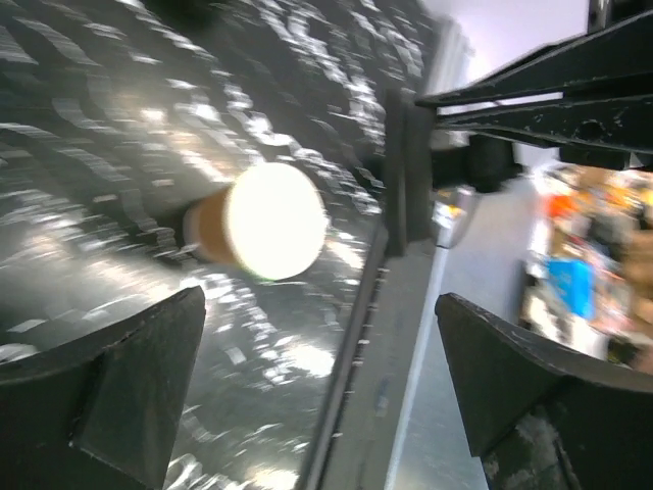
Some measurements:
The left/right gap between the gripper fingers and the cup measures 5 centimeters left.
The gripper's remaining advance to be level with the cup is 12 centimeters.
